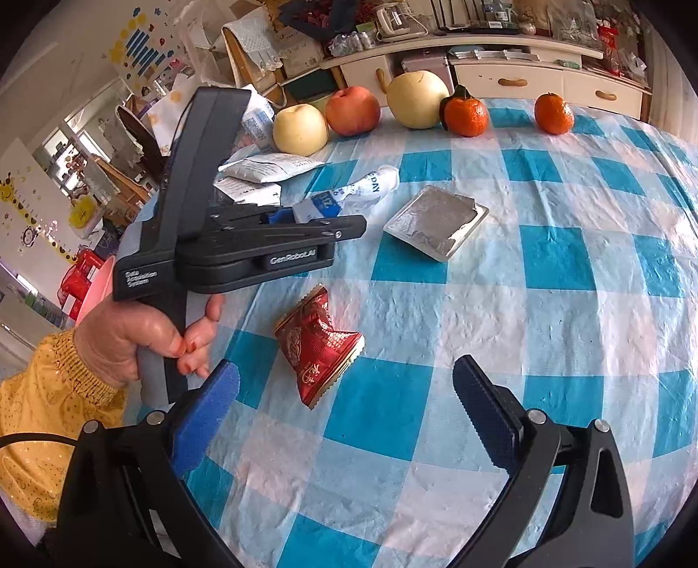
Looking from the camera, how much further away is the crushed red can seen at [319, 345] than the spot at pixel [169, 180]? Measure in centimetres. Just the number.
Answer: 5.4
Looking from the camera, how much further away is the spot at pixel [251, 186] than the spot at pixel [293, 495]? Measure in centimetres. Just the number.
Answer: 14.5
Looking from the camera, how much further away is the spot at pixel [306, 467] than the spot at pixel [403, 490]? Measure in centimetres. Just the number.
Answer: 2.5
Looking from the camera, how much further away is the spot at pixel [295, 161] than the spot at pixel [445, 301]? Measure in centimetres. Just the number.
Answer: 13.6
Determine the distance from the crushed red can seen at [319, 345] to the spot at pixel [445, 301]. Measure in centimetres. Just the number.
Answer: 8.5
The spot at pixel [295, 161] to the spot at pixel [251, 186], how far? Measure in centimetres. Just the number.
Answer: 6.7
